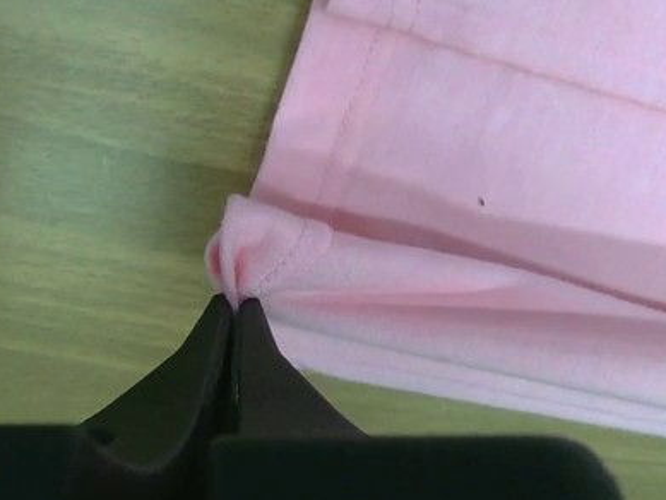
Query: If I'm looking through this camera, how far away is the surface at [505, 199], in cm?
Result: 18.8
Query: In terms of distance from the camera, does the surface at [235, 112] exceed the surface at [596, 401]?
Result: no
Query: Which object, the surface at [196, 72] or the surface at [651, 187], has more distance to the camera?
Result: surface at [651, 187]
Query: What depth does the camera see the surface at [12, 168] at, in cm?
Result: 16.7
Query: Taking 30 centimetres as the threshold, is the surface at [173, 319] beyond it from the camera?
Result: no
